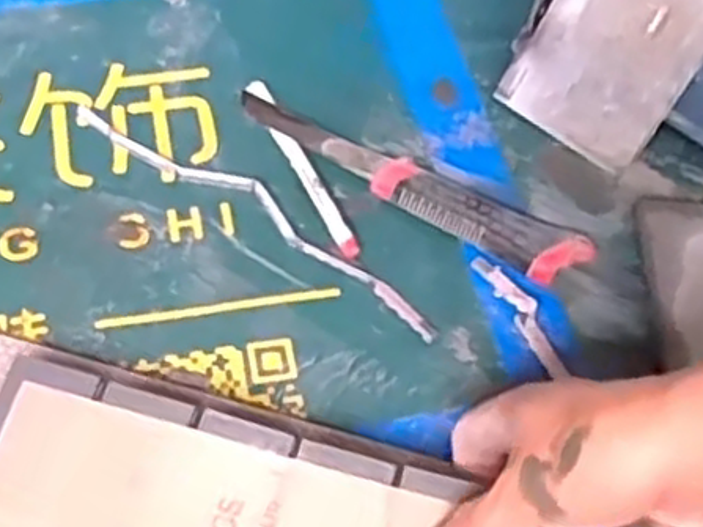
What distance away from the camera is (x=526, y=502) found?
1.331ft

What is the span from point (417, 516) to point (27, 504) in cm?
18.0

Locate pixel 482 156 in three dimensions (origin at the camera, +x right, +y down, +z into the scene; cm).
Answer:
(8.0, -6.6, 63.9)

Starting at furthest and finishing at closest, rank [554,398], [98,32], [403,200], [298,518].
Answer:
[98,32]
[403,200]
[298,518]
[554,398]

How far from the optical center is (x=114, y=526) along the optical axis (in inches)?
18.36

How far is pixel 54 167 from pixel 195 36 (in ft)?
0.444

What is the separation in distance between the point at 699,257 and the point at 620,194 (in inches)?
2.47

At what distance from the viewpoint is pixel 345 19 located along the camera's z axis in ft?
2.278

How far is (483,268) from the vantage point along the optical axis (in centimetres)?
58.9

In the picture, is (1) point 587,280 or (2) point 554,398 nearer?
(2) point 554,398

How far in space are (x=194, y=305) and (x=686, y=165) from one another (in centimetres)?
31.7

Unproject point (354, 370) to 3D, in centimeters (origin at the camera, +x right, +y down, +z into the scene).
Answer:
(0.1, 5.7, 55.0)

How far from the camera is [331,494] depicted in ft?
1.535

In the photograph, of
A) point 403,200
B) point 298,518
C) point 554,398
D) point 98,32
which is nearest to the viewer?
point 554,398

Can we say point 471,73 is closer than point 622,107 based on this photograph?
No

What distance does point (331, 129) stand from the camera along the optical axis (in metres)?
0.636

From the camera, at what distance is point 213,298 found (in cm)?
57.1

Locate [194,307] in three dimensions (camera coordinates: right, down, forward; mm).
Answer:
(-88, 25, 567)

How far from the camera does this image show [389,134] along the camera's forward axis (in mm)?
642

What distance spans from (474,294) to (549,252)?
4.8 cm

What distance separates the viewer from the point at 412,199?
1.978ft

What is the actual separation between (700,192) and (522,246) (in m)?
0.128
